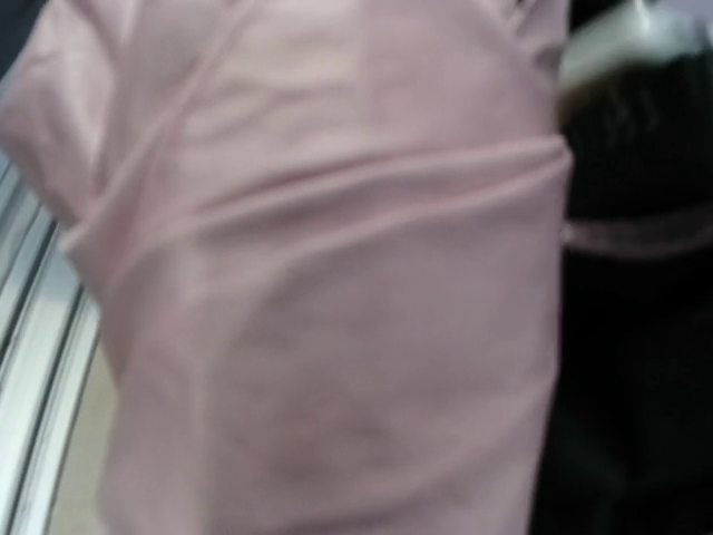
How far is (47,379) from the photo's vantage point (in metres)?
0.269

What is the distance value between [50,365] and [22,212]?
10.2 centimetres

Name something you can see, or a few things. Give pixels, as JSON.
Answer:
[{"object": "pink cloth", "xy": [335, 280]}]

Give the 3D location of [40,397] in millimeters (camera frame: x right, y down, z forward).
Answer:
(-158, 66, 263)

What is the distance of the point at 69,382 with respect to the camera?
273 millimetres

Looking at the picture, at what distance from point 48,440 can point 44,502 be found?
30 mm

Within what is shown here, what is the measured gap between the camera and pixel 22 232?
0.307 metres

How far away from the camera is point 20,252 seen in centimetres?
30.0

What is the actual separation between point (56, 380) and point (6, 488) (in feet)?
0.198

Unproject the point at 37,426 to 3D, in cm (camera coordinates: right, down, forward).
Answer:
(-15.6, 7.9, 25.5)

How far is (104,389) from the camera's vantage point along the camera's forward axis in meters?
0.279

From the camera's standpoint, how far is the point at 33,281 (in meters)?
0.294

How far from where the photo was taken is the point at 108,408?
0.274 metres

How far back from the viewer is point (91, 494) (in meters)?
0.248
